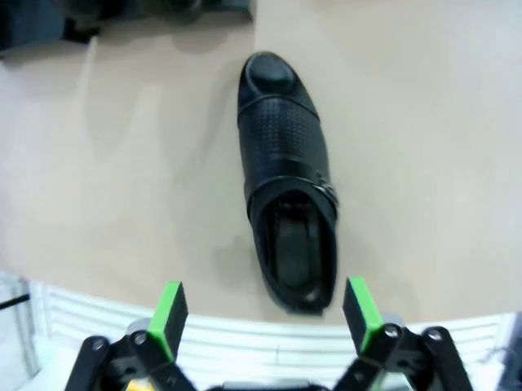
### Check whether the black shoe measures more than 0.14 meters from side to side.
no

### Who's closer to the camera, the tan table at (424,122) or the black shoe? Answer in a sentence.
Out of the tan table and the black shoe, closest to the camera is the black shoe.

